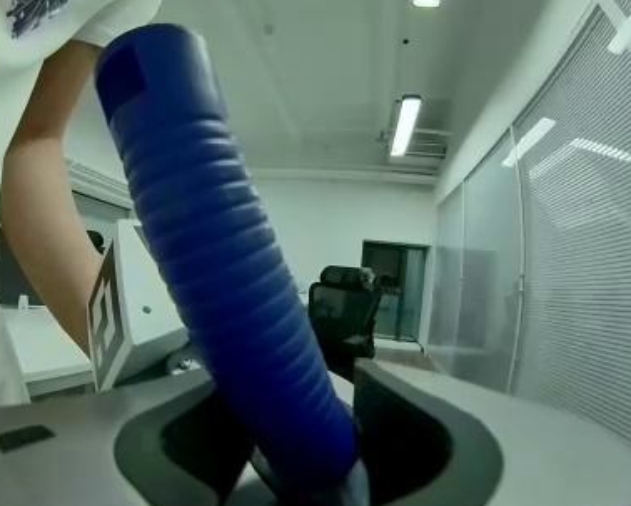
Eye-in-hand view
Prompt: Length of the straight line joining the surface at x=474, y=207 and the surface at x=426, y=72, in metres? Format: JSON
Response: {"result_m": 1.94}

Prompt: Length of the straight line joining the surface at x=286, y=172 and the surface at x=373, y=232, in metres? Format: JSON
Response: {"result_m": 1.98}

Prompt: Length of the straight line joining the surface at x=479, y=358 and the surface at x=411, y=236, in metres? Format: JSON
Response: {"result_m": 2.68}

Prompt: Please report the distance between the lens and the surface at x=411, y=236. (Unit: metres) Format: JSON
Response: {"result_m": 4.39}

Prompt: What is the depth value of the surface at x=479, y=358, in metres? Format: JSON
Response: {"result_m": 2.04}

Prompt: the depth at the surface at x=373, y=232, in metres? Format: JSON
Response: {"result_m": 4.50}

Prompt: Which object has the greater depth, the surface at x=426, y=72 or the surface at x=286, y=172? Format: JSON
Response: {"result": "surface at x=286, y=172"}

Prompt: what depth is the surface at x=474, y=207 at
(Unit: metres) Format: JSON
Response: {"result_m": 2.53}

